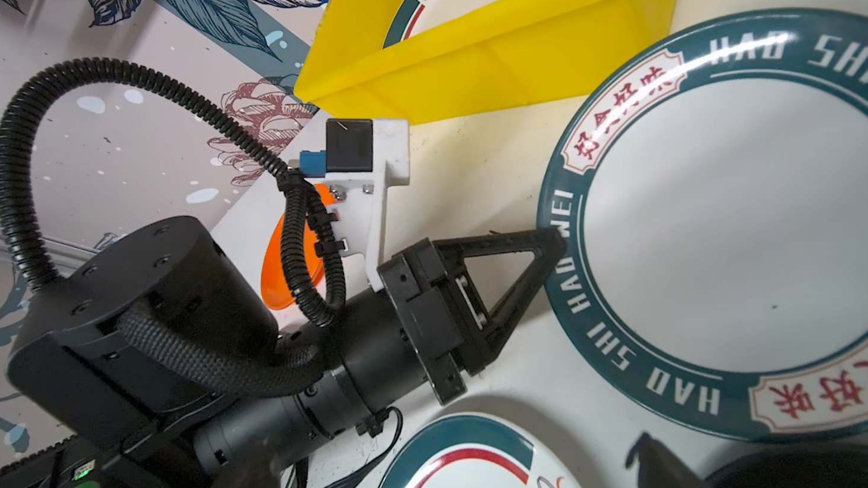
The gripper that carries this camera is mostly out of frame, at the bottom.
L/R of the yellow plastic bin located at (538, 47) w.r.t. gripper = right
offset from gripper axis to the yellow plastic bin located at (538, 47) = 2.0 inches to the right, 2.8 inches up
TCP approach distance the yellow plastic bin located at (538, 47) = 8.9 inches
